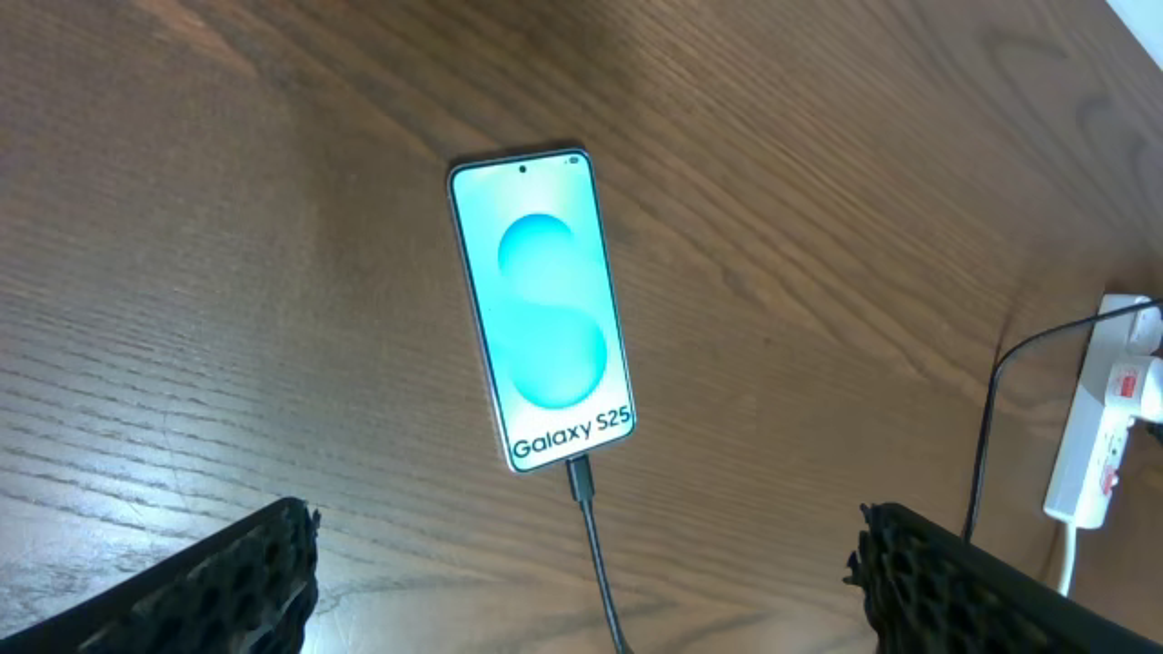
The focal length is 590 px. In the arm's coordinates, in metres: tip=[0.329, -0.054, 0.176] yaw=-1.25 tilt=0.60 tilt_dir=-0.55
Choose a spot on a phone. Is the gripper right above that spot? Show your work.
Phone: at (527, 215)
Spot straight below the gripper: (388, 371)
Offset right in the picture ≈ 0.062 m
Offset up in the picture ≈ 0.071 m
Picture right, in the arm's axes = (cos(yaw), sin(yaw)) = (cos(-1.25), sin(-1.25)) = (0.315, -0.949)
Picture up, in the arm's axes = (-sin(yaw), cos(yaw)) = (0.949, 0.315)
Move = offset right × picture right + offset up × picture up = 0.062 × (0.315, -0.949) + 0.071 × (0.949, 0.315) = (0.087, -0.036) m
Target = tip + move = (0.329, -0.054) + (0.087, -0.036) = (0.416, -0.090) m
Length of the move = √(0.087² + (-0.036)²) = 0.094 m
Lined up (within 0.02 m)? 0.094 ≥ 0.02, so no
